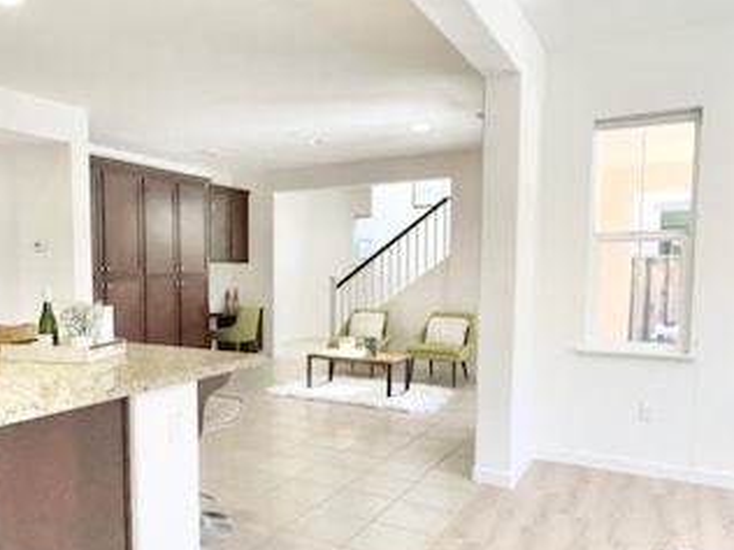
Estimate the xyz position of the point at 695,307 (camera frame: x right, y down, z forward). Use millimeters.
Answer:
(1874, 212, 3904)

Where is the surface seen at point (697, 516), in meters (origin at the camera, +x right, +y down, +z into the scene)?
(1.67, 1.27, 3.38)

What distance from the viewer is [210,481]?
352 centimetres

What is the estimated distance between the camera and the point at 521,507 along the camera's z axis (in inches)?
134

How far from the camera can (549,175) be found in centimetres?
419

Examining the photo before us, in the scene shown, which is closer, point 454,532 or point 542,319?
point 454,532

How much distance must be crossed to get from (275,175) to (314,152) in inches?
57.5

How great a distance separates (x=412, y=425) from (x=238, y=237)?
4677mm

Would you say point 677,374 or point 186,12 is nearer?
point 186,12

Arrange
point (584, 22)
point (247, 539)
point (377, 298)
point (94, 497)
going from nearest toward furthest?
point (94, 497) < point (247, 539) < point (584, 22) < point (377, 298)

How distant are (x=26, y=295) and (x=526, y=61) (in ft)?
14.4

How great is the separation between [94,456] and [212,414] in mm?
940

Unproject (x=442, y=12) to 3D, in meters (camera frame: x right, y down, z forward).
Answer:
(0.29, -1.10, 2.73)

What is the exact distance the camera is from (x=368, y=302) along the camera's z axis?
8555 millimetres

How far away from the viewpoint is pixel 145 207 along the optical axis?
6170mm

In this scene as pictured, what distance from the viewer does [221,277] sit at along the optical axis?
29.2 ft

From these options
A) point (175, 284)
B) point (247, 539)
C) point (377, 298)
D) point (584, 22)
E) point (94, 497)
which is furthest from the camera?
point (377, 298)

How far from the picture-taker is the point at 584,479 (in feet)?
12.8

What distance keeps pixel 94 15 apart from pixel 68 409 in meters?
2.38

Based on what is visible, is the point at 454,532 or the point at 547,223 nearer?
the point at 454,532

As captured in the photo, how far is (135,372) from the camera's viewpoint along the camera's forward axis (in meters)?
2.11

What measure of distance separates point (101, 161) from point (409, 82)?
3.00m

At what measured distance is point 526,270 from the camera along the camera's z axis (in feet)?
13.0
